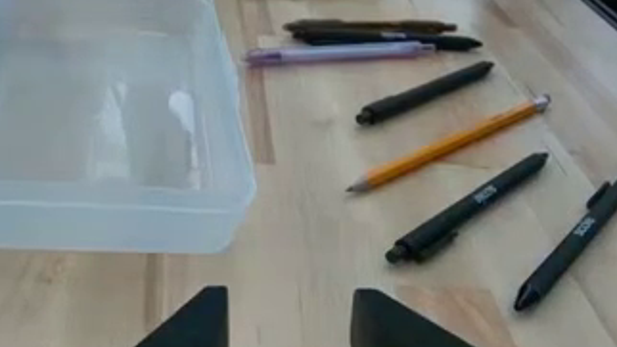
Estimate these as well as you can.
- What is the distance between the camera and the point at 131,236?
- ~25.9 centimeters.
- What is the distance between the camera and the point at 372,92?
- ~42.2 centimeters.
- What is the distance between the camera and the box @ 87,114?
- ~33.4 centimeters.
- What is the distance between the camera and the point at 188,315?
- ~8.9 centimeters.
